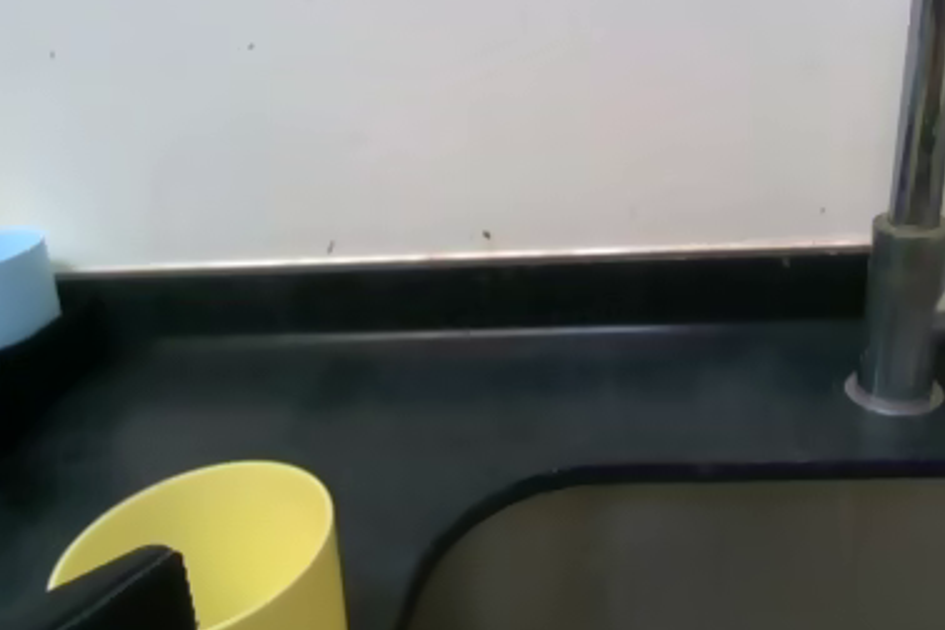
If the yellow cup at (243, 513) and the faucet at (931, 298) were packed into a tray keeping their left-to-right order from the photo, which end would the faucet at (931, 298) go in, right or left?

right

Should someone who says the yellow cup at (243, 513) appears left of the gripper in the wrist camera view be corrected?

no

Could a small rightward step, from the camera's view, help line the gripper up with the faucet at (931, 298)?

yes

